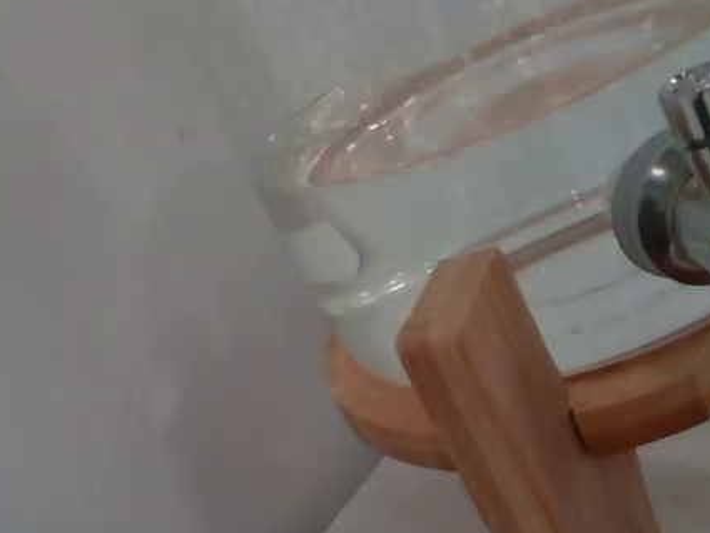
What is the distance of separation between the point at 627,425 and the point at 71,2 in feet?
0.784

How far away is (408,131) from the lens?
250mm

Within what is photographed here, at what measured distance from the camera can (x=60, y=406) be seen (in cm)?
33.5

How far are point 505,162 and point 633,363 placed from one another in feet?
0.172

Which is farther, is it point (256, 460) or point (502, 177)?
point (256, 460)

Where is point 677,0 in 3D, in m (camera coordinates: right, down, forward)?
(0.076, -0.062, 0.238)

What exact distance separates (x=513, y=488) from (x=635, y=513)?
0.053m

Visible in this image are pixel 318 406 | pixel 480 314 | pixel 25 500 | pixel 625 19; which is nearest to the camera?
pixel 480 314

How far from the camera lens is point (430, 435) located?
0.762ft

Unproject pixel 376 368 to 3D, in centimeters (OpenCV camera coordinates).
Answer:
(0.6, 2.6, 26.3)

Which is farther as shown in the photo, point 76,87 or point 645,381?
point 76,87

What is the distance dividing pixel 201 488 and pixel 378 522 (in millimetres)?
69

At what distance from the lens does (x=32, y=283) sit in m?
0.331

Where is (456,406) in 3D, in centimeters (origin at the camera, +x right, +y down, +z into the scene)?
(1.9, 2.6, 18.8)

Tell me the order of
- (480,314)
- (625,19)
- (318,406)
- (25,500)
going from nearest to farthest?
(480,314), (625,19), (25,500), (318,406)

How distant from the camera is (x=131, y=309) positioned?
0.358m

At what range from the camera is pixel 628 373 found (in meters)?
0.218

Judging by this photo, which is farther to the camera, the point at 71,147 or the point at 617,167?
the point at 71,147

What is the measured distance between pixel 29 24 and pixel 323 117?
11.3 centimetres

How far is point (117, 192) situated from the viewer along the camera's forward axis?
14.07 inches

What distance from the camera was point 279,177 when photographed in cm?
25.1

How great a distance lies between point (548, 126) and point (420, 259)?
0.043 meters

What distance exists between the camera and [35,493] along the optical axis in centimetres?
32.6
